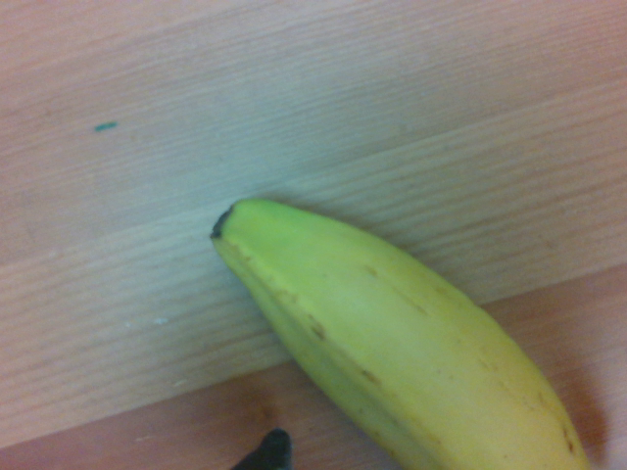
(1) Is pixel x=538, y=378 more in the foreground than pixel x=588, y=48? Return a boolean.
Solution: True
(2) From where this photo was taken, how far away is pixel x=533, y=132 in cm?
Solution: 14.8
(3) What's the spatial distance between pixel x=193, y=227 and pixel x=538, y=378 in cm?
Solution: 8.6
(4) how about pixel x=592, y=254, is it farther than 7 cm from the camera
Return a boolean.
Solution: True
